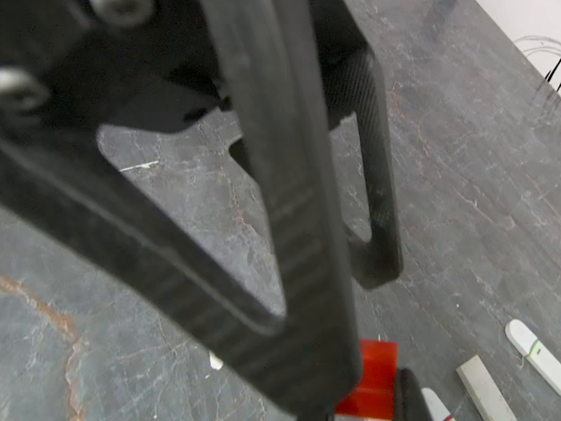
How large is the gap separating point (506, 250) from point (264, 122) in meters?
0.33

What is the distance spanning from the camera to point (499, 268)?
0.967 feet

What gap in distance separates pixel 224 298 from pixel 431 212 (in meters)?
0.29

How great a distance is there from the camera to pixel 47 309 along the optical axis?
0.811ft

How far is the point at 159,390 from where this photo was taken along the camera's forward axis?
0.753 ft

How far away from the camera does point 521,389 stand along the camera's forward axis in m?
0.24

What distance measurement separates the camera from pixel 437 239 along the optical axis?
0.994 feet

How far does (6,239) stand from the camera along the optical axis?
267 mm

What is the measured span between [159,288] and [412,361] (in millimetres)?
227

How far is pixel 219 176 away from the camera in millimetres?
310

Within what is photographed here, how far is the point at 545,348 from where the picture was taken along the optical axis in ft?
0.83

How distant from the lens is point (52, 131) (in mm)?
71

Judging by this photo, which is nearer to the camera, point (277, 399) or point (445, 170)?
point (277, 399)

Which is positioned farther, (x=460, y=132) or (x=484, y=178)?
(x=460, y=132)

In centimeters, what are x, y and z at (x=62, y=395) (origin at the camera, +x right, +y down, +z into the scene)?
(-10.6, 8.6, 22.6)

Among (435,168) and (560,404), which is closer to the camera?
(560,404)

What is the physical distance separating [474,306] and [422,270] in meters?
0.05

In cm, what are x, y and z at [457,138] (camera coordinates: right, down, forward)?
(19.6, -7.5, 37.8)

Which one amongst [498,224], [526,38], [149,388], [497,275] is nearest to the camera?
[149,388]

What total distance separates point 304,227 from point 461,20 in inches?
24.62

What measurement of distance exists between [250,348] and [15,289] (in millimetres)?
233

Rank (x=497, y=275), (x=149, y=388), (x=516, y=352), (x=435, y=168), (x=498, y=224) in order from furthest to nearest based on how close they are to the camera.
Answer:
(x=435, y=168)
(x=498, y=224)
(x=497, y=275)
(x=516, y=352)
(x=149, y=388)

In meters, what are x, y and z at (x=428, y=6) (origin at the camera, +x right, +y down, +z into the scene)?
(0.235, -0.304, 0.536)
